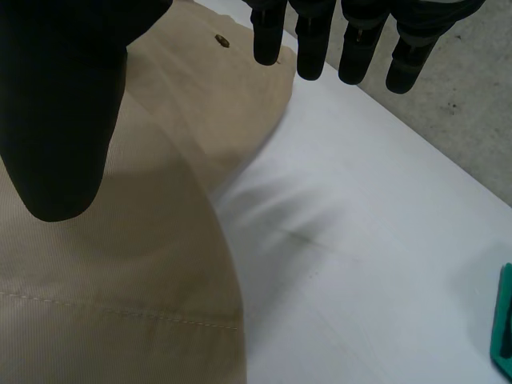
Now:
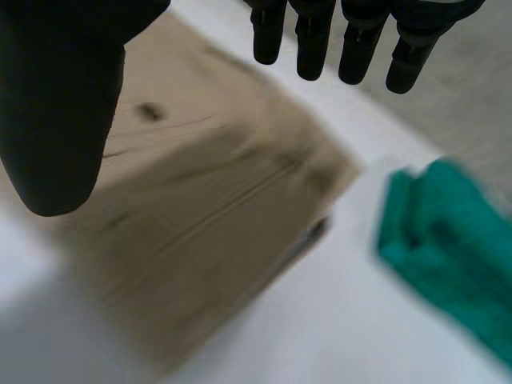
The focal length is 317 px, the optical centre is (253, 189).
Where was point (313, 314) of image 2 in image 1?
out of view
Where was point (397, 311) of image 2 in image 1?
out of view
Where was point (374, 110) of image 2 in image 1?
[477, 191]
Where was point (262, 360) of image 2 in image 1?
out of view
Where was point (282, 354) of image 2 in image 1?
out of view
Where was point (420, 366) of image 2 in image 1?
out of view
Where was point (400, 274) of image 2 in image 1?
out of view
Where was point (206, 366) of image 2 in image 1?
out of view
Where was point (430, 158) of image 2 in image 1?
out of view
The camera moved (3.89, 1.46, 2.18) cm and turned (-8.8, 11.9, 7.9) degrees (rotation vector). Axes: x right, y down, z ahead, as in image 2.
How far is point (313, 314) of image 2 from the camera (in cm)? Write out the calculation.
Match in image 1: out of view, so can't triangulate
Depth ≈ 19.5 cm
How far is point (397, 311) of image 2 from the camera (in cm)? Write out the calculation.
Match in image 1: out of view, so can't triangulate
Depth ≈ 23.4 cm
